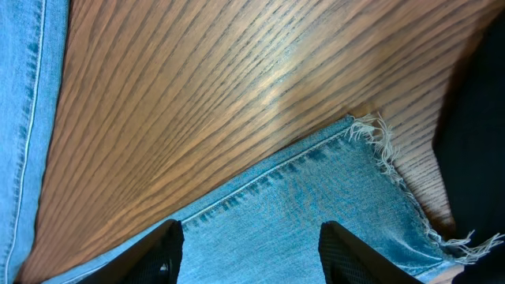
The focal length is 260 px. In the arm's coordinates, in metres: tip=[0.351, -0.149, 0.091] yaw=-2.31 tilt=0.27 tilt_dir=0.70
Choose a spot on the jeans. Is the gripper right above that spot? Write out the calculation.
Jeans: pixel (34, 18)
Where the gripper would land: (287, 138)
Error right in the image: about -0.211 m
Error up in the image: about 0.081 m
Image right, in the arm's axes = (cos(yaw), sin(yaw)) = (cos(-2.31), sin(-2.31)) = (-0.674, -0.739)
Image up, in the arm's axes = (-sin(yaw), cos(yaw)) = (0.739, -0.674)
Move = error right * image right + error up * image up = -0.211 * (-0.674, -0.739) + 0.081 * (0.739, -0.674) = (0.202, 0.101) m
Goal = tip + move = (0.351, -0.149) + (0.202, 0.101) = (0.553, -0.048) m
Distance to move = sqrt(0.202^2 + 0.101^2) = 0.226 m
Lined up (within 0.02 m)? 0.226 >= 0.02, so no
